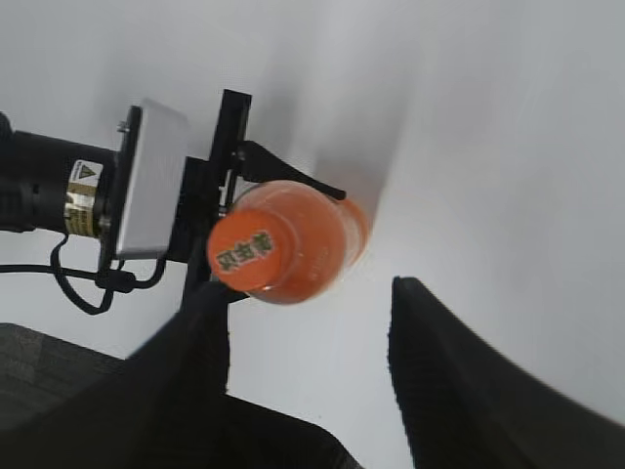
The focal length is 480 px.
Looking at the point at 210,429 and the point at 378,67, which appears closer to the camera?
the point at 210,429

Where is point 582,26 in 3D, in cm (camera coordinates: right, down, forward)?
(20.4, -14.4, 36.8)

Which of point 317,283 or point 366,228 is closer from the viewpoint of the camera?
point 317,283

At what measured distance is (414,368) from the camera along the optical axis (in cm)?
9.8

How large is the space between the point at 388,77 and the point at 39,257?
0.36 meters

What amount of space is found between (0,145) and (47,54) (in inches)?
9.00

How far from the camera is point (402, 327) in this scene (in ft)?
0.34

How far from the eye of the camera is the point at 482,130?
38.2cm

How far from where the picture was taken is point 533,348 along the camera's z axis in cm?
37.5

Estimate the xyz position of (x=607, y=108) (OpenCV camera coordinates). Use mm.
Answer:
(221, -81, 364)

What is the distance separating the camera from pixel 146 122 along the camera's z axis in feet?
0.73

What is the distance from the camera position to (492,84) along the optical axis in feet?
1.25

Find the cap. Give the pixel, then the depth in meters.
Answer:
[252, 252], 0.173 meters

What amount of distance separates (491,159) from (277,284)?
0.852 ft

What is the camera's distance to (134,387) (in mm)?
75

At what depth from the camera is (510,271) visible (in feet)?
1.24

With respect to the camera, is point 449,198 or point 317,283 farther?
point 449,198

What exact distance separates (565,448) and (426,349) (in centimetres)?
3.4
